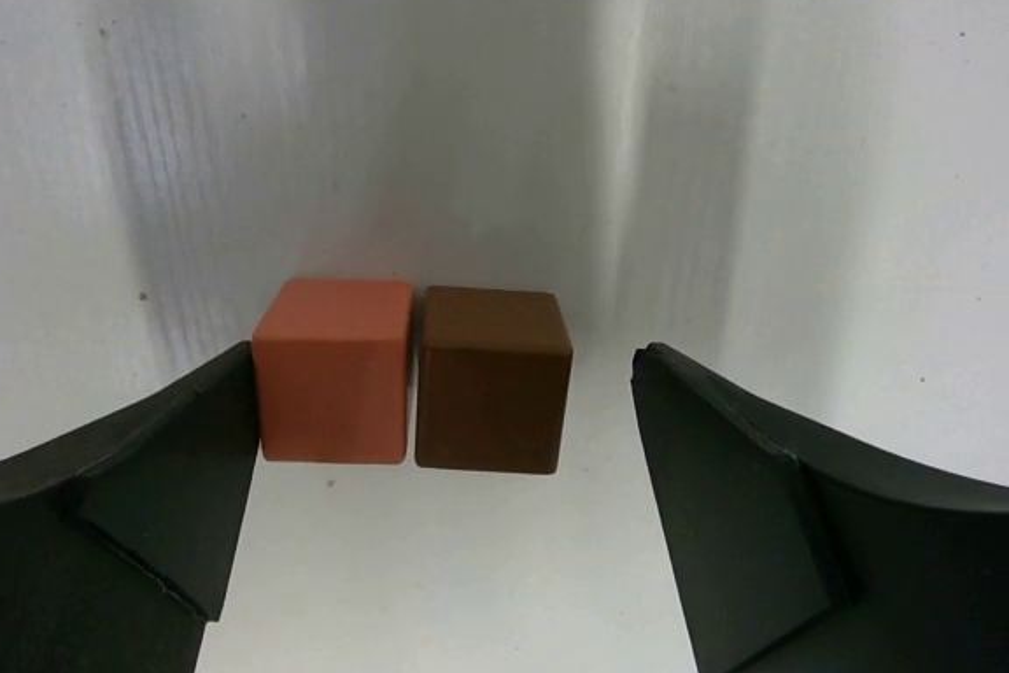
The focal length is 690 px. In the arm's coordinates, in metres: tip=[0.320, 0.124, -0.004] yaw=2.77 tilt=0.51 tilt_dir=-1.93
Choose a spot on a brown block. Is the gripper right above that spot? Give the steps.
Brown block: at (496, 351)
Spot straight below the gripper: (448, 364)
Error right in the picture ≈ 0.010 m
Error up in the picture ≈ 0.010 m
Picture right, in the arm's axes = (cos(yaw), sin(yaw)) = (cos(2.77), sin(2.77)) = (-0.932, 0.363)
Picture up, in the arm's axes = (-sin(yaw), cos(yaw)) = (-0.363, -0.932)
Move = error right × picture right + error up × picture up = 0.010 × (-0.932, 0.363) + 0.010 × (-0.363, -0.932) = (-0.013, -0.006) m
New position = tip + move = (0.320, 0.124) + (-0.013, -0.006) = (0.307, 0.118) m
Length of the move = √((-0.013)² + (-0.006)²) = 0.014 m
Lined up (within 0.02 m)? 0.014 < 0.02, so yes
